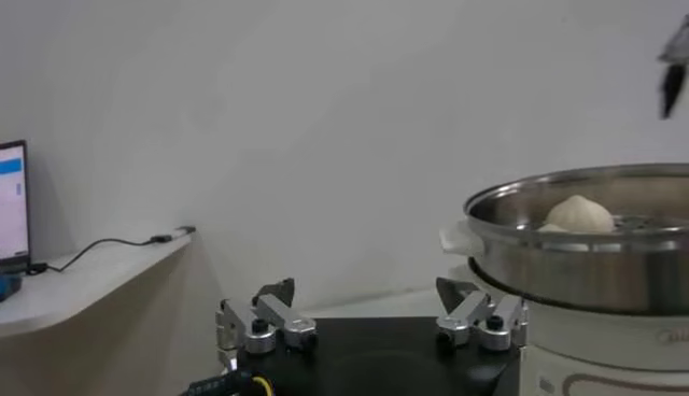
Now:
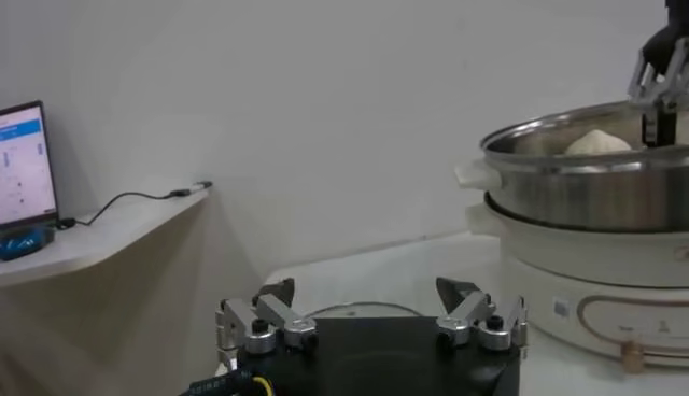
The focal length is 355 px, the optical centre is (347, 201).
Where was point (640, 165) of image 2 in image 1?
[620, 247]
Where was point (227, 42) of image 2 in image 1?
[219, 91]
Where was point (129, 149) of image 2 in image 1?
[112, 191]
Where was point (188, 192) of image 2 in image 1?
[170, 238]
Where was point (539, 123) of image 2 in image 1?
[521, 184]
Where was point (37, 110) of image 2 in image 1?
[20, 149]
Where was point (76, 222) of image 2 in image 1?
[48, 267]
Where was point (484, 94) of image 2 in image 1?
[470, 149]
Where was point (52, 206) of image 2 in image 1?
[24, 248]
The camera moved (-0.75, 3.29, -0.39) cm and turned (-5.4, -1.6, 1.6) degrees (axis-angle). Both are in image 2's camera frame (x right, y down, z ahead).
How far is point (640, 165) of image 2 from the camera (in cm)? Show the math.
In image 1: (620, 247)
Lens distortion: small
Corrected for the turn = (620, 247) rotated by (5.4, 1.6, -1.6) degrees = (635, 206)
Shift in y = 206 − 165 = 41 px
Pixels from centre = 206 − 201 = 5 px
Depth = (focal length × move down − pixels from centre × move ahead) / shift = (355 × 3.29 − 5 × (-0.39)) / 41 = (1167.95 − (-1.95)) / 41 = 1169.9 / 41 = 28.5 cm
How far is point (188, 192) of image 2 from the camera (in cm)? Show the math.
In image 1: (170, 238)
Lens distortion: small
Corrected for the turn = (170, 238) rotated by (5.4, 1.6, -1.6) degrees = (184, 209)
Shift in y = 209 − 192 = 17 px
Pixels from centre = 209 − 201 = 8 px
Depth = (focal length × move down − pixels from centre × move ahead) / shift = (355 × 3.29 − 8 × (-0.39)) / 17 = (1167.95 − (-3.12)) / 17 = 1171.07 / 17 = 68.9 cm
